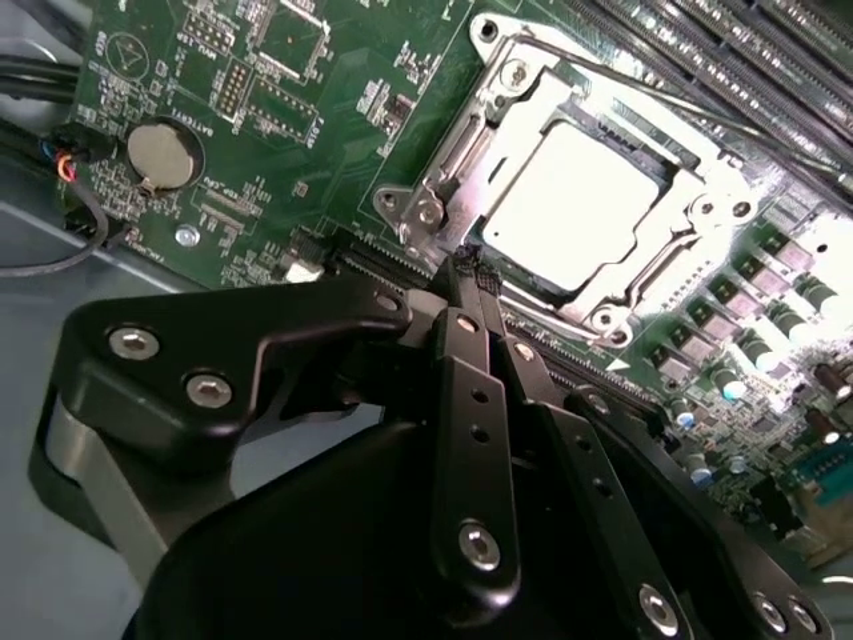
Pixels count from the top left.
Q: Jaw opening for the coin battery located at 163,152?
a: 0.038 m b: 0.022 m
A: b: 0.022 m
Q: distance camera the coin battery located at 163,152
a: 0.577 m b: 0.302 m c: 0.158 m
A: c: 0.158 m
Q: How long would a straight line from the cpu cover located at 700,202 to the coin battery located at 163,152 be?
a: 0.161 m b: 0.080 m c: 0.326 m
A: a: 0.161 m
